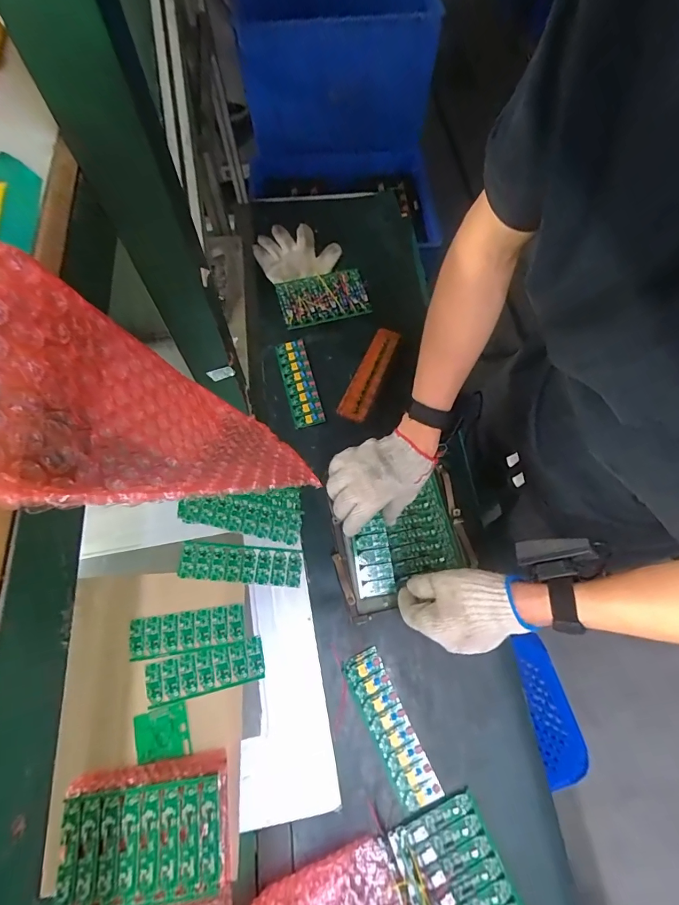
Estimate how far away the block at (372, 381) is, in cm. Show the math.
Edges: (394, 330), (348, 419)
Real size ≈ 16.8 cm
Apparent size = √((394 - 348)² + (419 - 330)²) = 100 px
Focal length ≈ 410 px
Depth = focal length · real size / apparent size = 410 · 16.8 / 100 = 68.9 cm
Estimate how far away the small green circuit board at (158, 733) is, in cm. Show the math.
Edges: (134, 737), (189, 728)
Real size ≈ 6.5 cm
Apparent size = √((189 - 134)² + (737 - 728)²) = 56 px
Depth = focal length · real size / apparent size = 410 · 6.5 / 56 = 47.6 cm
